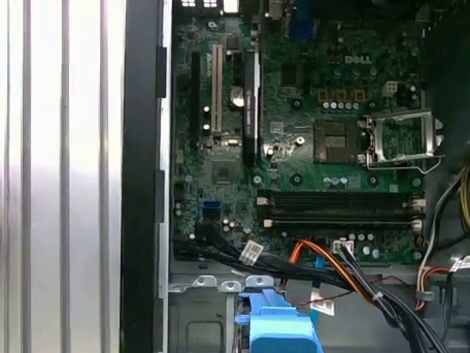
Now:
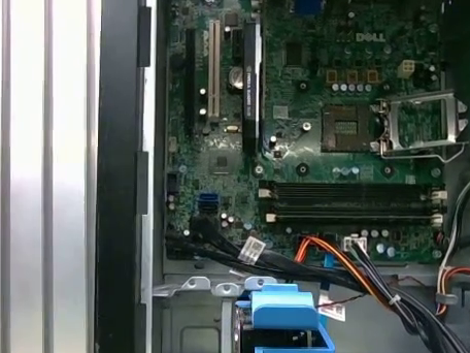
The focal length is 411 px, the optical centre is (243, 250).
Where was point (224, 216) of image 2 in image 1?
[225, 221]
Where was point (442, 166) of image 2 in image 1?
[422, 177]
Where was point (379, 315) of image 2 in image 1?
[364, 310]
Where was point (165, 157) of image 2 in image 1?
[172, 168]
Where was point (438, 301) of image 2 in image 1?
[417, 298]
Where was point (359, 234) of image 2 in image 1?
[347, 238]
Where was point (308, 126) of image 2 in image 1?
[302, 140]
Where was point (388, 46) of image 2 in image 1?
[373, 68]
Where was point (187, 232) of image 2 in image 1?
[192, 236]
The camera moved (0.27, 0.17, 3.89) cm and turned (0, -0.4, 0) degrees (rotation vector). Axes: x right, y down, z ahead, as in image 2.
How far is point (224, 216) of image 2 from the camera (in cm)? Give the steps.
In image 1: (225, 221)
Lens distortion: small
Corrected for the turn = (225, 221) rotated by (0, 0.4, 0) degrees = (228, 221)
Shift in y = 221 - 216 = 5 px, too small to triangulate
Estimated depth ≈ 34.7 cm
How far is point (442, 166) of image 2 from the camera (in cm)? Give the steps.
In image 1: (422, 177)
Lens distortion: small
Corrected for the turn = (422, 177) rotated by (0, 0.4, 0) degrees = (425, 177)
Shift in x = 425 - 442 = -17 px
Pixels from centre = 425 - 243 = 182 px
Depth = (focal length * move right - pixels from centre * move ahead) / shift = (411 * 0.27 - 182 * 3.89) / (-17) = (110.97 - 707.98) / (-17) = -597.01 / (-17) = 35.1 cm
